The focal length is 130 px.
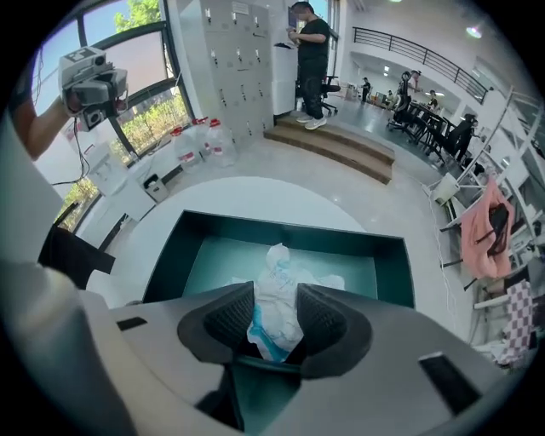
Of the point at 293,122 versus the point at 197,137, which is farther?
the point at 293,122

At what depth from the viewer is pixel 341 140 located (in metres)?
1.567

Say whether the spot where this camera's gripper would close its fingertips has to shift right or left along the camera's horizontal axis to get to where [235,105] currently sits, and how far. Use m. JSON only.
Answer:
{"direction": "left", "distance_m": 0.477}

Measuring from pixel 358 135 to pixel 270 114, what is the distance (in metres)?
1.398

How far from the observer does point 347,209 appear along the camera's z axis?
110.5cm

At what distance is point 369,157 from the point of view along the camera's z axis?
1414mm

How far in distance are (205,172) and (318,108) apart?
81.84 inches

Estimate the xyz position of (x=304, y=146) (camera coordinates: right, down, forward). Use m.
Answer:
(0.389, -1.028, 1.626)

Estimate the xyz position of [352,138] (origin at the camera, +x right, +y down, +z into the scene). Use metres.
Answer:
(1.100, -1.174, 1.508)

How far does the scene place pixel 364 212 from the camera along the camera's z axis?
1083 mm

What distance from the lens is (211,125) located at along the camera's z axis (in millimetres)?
1070

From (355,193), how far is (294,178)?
0.668 metres

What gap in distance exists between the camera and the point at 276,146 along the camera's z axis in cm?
169.4

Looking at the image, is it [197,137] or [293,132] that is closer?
[197,137]

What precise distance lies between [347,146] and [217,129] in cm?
169.3

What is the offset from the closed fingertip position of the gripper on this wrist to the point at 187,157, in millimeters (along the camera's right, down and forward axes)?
(-1044, -787, 1153)

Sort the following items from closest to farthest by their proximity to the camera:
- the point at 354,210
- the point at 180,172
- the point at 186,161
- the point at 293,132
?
the point at 354,210 < the point at 186,161 < the point at 180,172 < the point at 293,132

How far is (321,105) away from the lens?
1801mm

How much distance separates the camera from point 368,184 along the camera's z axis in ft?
4.219

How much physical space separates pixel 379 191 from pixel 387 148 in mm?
889

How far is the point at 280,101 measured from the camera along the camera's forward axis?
1.595 meters

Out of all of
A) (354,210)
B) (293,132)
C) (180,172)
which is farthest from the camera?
(293,132)

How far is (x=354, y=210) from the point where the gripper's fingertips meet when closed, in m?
1.241

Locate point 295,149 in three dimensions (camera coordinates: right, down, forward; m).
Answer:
(0.271, -0.983, 1.652)

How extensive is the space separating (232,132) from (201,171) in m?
0.627

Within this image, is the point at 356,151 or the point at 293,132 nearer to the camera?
the point at 356,151
